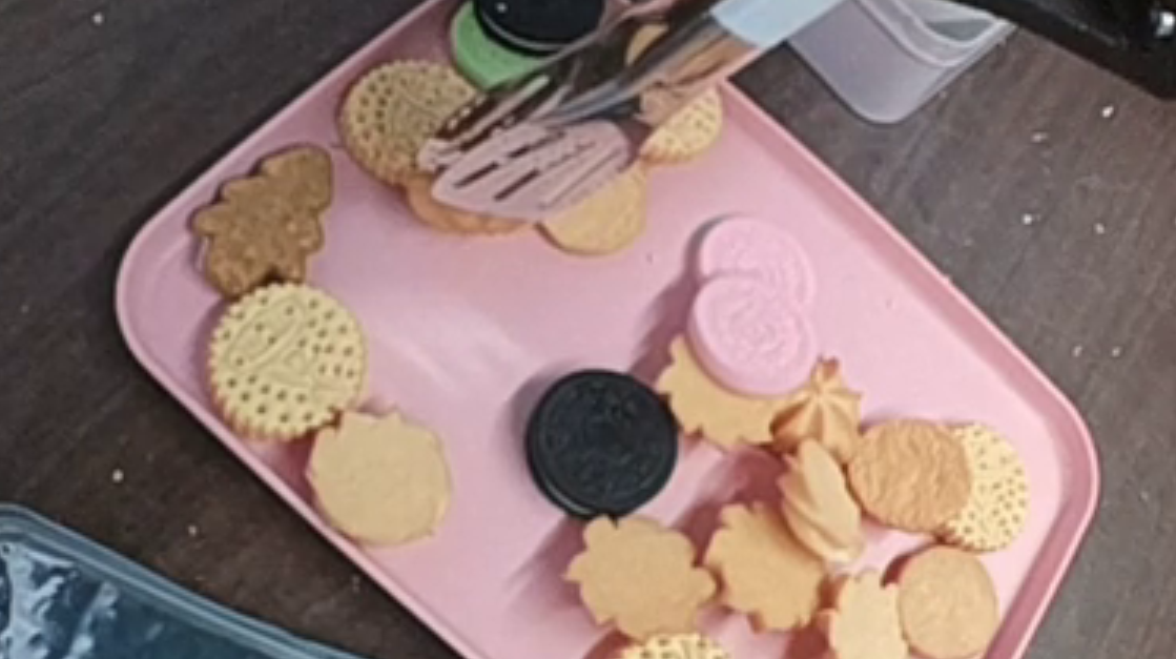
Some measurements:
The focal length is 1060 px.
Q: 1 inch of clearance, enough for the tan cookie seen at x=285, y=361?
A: no
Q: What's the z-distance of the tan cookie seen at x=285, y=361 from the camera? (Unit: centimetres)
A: 29.7 centimetres
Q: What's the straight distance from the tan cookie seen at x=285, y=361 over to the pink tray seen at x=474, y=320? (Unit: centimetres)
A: 6.3 centimetres
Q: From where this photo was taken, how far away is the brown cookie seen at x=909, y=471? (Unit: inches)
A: 13.8 inches
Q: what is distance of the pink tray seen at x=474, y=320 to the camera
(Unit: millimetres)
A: 330 millimetres
